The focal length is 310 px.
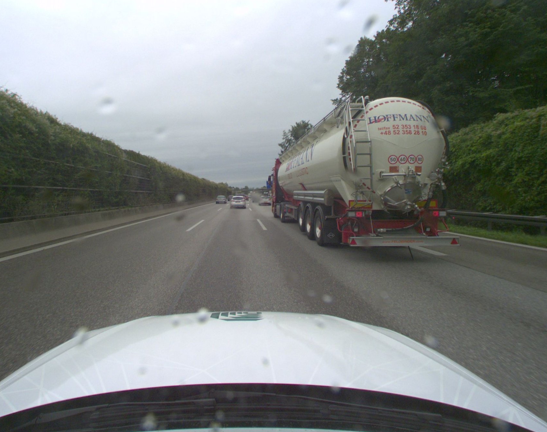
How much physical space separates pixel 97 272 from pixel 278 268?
145 inches

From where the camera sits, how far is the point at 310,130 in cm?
1056

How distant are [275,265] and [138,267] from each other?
297cm

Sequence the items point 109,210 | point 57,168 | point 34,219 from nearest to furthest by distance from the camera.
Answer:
1. point 34,219
2. point 57,168
3. point 109,210

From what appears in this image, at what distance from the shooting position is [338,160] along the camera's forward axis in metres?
7.30

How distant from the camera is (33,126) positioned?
30.6 ft

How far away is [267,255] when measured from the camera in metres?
7.99

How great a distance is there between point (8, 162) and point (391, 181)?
421 inches

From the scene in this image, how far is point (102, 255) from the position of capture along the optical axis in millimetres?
7558

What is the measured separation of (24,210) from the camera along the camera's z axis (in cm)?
947

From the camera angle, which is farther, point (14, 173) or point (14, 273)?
point (14, 173)

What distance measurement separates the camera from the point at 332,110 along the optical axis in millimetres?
8009

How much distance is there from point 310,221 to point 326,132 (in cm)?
298

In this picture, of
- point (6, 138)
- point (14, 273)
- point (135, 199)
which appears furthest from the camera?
point (135, 199)

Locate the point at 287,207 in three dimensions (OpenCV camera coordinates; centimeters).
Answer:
(56, -48, 1615)

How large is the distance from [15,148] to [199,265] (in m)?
7.29

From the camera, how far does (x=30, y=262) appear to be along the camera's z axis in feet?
22.3

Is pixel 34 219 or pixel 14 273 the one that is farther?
pixel 34 219

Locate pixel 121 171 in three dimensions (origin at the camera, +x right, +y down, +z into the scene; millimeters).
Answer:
(-9354, -2665, 17981)

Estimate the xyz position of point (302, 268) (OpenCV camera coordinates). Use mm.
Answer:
(524, 1044, 6594)

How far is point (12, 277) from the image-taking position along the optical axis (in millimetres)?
5417

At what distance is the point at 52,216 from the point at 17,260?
4543 millimetres
